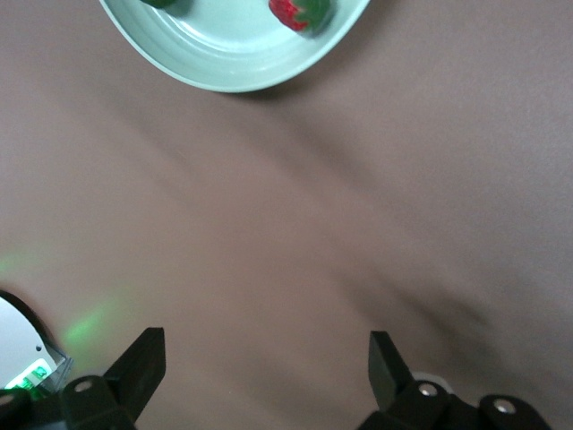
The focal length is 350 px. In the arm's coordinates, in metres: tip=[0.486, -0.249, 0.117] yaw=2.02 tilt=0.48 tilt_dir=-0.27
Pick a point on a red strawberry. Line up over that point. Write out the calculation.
Red strawberry: at (301, 15)
Going straight down, the gripper lands at: (326, 233)
Gap right in the picture ~ -0.010 m
Gap up in the picture ~ 0.145 m
Picture right, in the arm's axes = (cos(yaw), sin(yaw)) = (cos(2.02), sin(2.02)) = (-0.434, 0.901)
Picture up, in the arm's axes = (-sin(yaw), cos(yaw)) = (-0.901, -0.434)
Move = gap right * picture right + gap up * picture up = -0.010 * (-0.434, 0.901) + 0.145 * (-0.901, -0.434) = (-0.126, -0.072) m
New position = tip + move = (0.486, -0.249) + (-0.126, -0.072) = (0.360, -0.321) m
Length of the move = sqrt((-0.126)**2 + (-0.072)**2) = 0.145 m
Already lined up (within 0.02 m)? 0.145 >= 0.02, so no
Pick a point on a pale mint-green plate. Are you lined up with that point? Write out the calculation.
Pale mint-green plate: at (216, 45)
Going straight down, the gripper lands at: (326, 233)
Gap right in the picture ~ -0.075 m
Gap up in the picture ~ 0.133 m
Picture right, in the arm's axes = (cos(yaw), sin(yaw)) = (cos(2.02), sin(2.02)) = (-0.434, 0.901)
Picture up, in the arm's axes = (-sin(yaw), cos(yaw)) = (-0.901, -0.434)
Move = gap right * picture right + gap up * picture up = -0.075 * (-0.434, 0.901) + 0.133 * (-0.901, -0.434) = (-0.087, -0.125) m
New position = tip + move = (0.486, -0.249) + (-0.087, -0.125) = (0.399, -0.374) m
Length of the move = sqrt((-0.087)**2 + (-0.125)**2) = 0.152 m
Lined up (within 0.02 m)? 0.152 >= 0.02, so no
